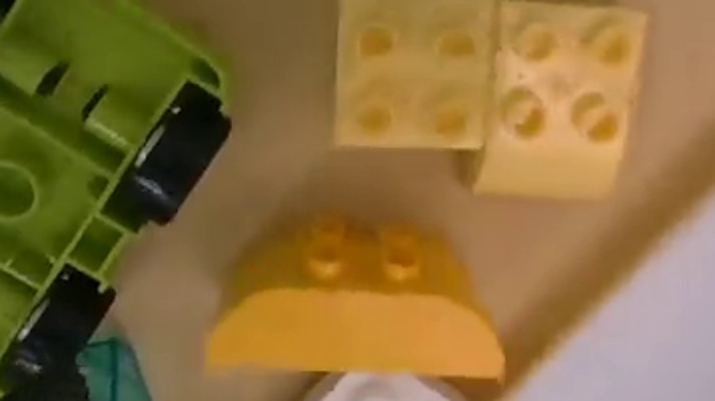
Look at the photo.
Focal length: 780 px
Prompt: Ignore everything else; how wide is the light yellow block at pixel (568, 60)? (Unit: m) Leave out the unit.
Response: 0.032

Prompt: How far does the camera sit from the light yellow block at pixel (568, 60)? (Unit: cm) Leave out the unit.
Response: 17.6

